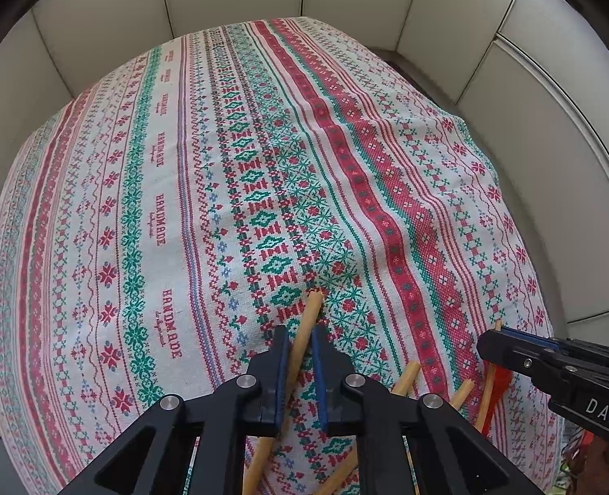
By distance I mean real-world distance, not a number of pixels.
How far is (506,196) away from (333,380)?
81.3 centimetres

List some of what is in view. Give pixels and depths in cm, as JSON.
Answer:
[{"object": "wooden stick", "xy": [306, 328], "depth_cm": 12.4}, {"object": "tablecloth", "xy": [178, 186], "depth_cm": 15.9}, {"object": "red utensil", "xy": [500, 386], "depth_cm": 11.6}]

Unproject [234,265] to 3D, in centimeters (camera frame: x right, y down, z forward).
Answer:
(-3.9, 1.0, 13.7)

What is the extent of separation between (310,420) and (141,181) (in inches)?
7.83

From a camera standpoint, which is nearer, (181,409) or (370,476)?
(370,476)

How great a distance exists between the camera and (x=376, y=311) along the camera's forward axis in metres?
0.132

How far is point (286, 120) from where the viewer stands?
0.608ft

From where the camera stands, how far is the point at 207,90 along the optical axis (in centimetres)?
20.0

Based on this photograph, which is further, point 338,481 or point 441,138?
point 441,138

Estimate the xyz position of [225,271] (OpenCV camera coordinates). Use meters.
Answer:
(-0.044, 0.013, 0.136)

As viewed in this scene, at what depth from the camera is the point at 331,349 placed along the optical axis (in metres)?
0.095

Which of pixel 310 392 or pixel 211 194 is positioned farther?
pixel 211 194

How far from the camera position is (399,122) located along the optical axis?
0.189 metres

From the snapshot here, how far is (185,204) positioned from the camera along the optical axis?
15.4 cm

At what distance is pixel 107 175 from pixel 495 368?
33.5 centimetres

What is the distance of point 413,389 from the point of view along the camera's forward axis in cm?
11.8

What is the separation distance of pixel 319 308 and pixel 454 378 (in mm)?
99

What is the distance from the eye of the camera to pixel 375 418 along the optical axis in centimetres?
5.7
